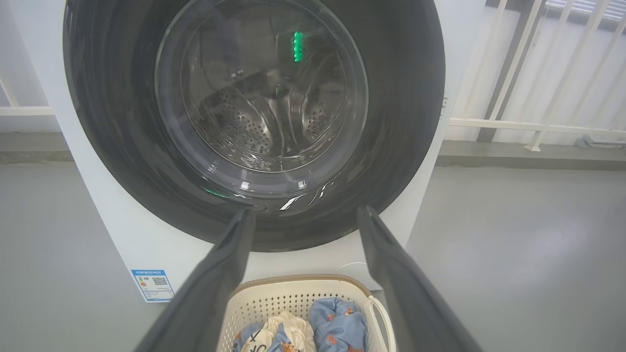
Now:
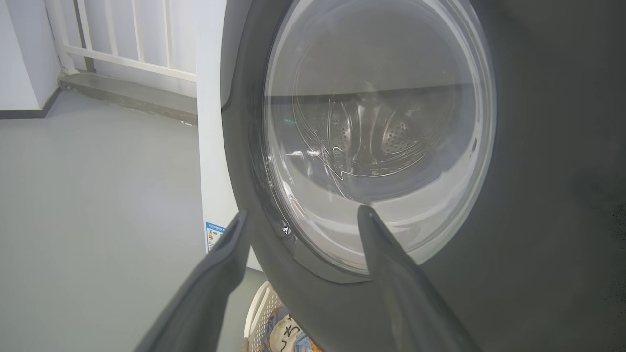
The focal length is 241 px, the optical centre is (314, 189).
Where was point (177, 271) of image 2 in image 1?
[117, 333]
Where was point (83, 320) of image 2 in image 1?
out of view
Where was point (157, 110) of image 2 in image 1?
[52, 157]
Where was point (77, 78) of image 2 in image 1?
out of view
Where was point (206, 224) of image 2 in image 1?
[132, 271]
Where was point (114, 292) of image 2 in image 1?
out of view
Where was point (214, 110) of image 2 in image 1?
[90, 147]
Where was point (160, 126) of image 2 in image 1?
[60, 174]
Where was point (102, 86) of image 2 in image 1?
out of view
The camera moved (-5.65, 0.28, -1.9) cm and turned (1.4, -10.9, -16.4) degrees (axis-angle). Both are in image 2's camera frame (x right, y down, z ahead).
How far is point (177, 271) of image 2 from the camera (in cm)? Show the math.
In image 1: (117, 333)
Lens distortion: too large to triangulate
Estimated depth ≈ 59.3 cm
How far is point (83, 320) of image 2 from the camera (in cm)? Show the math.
In image 1: out of view, so can't triangulate
Estimated depth ≈ 45.6 cm
